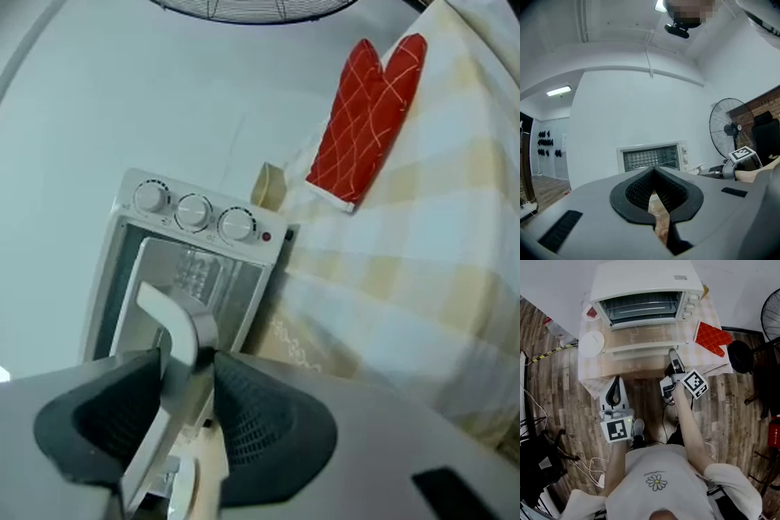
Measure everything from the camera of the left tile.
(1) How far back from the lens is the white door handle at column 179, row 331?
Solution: 9.7 cm
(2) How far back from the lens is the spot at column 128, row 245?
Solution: 27.0 cm
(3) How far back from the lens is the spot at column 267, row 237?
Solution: 29.8 cm
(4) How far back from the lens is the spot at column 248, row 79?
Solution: 62.4 cm
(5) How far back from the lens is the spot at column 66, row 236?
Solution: 52.2 cm
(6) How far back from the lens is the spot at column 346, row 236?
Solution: 20.9 cm
